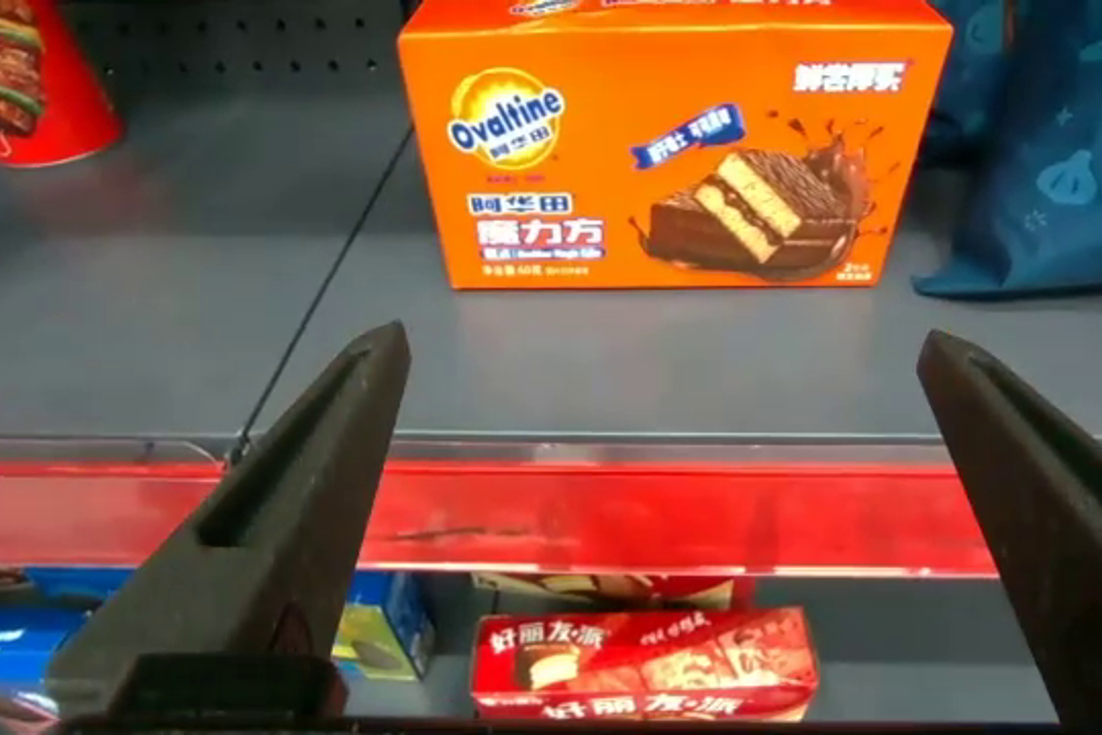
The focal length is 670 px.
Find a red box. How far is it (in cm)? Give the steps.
Pixel: (676, 664)
Edge pixels: (476, 664), (815, 664)
Size in pixels = 815 − 476 = 339 px
Real size ≈ 24.3 cm
Distance = focal length × real size ÷ size in pixels = 670 × 24.3 ÷ 339 = 48.0 cm
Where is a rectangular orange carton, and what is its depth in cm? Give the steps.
Pixel: (672, 139)
Edge pixels: (419, 143), (917, 143)
Size in pixels = 917 − 419 = 498 px
Real size ≈ 17.7 cm
Distance = focal length × real size ÷ size in pixels = 670 × 17.7 ÷ 498 = 23.8 cm
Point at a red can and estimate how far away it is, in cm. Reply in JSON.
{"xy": [45, 121], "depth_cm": 35.2}
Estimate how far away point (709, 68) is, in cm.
22.1
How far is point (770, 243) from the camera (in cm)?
26.5
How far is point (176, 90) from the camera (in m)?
0.434
